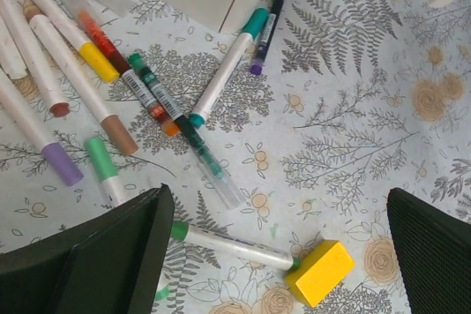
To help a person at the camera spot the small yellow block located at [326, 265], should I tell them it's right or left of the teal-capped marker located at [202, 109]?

right

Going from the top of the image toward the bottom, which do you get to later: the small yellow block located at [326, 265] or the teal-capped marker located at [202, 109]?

the small yellow block

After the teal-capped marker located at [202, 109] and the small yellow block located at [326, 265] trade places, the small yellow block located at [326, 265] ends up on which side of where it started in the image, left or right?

left

